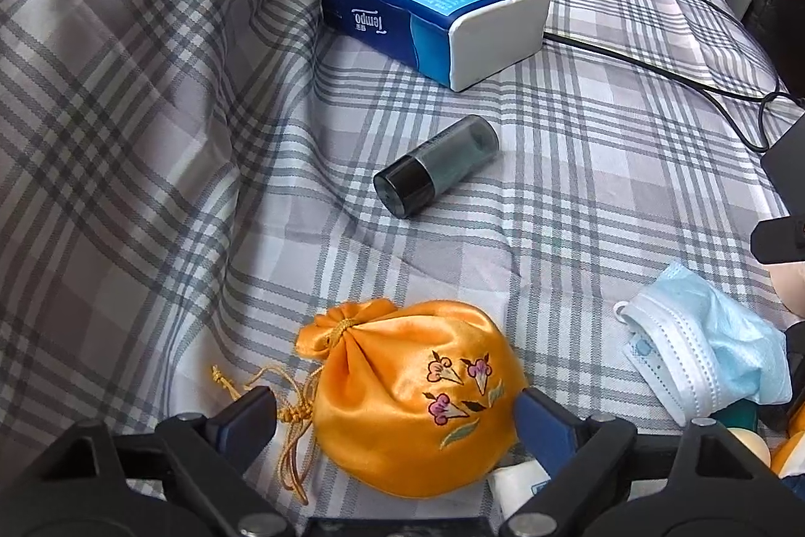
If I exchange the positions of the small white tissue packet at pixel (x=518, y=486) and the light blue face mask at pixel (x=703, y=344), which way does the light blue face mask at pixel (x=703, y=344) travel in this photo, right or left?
Left.
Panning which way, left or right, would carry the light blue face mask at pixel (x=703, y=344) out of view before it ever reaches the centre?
Left.
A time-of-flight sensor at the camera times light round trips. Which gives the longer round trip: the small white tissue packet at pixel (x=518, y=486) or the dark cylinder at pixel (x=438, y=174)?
The dark cylinder.
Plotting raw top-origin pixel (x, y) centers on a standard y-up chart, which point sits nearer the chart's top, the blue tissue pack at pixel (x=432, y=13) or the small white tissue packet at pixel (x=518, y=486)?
The small white tissue packet.
